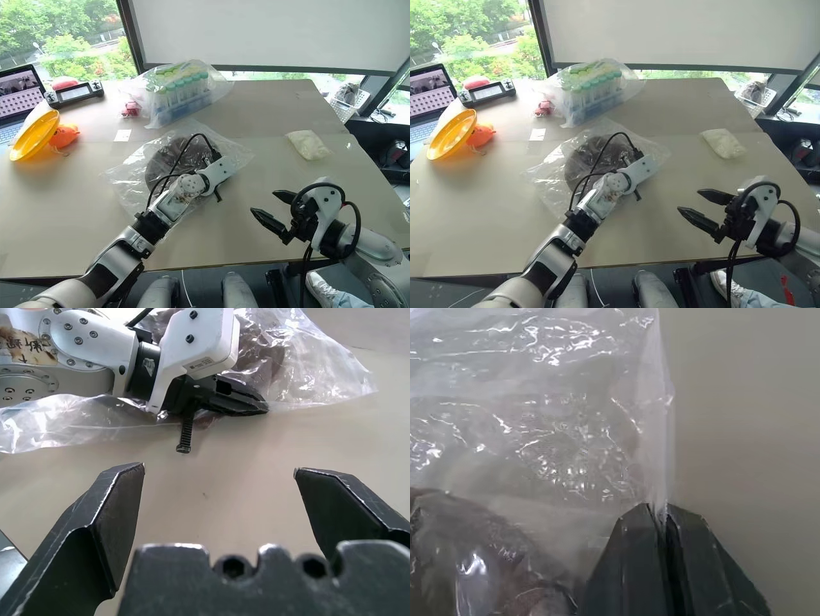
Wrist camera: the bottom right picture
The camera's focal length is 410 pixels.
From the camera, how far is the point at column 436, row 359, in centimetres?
Approx. 13.6 centimetres.
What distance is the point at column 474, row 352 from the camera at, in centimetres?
Approx. 13.5 centimetres.
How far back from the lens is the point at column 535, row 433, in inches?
Approx. 4.6 inches.
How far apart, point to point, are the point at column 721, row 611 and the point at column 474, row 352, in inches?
Approx. 4.4 inches.
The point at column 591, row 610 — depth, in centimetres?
Approx. 6.4 centimetres.
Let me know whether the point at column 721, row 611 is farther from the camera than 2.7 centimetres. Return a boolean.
True
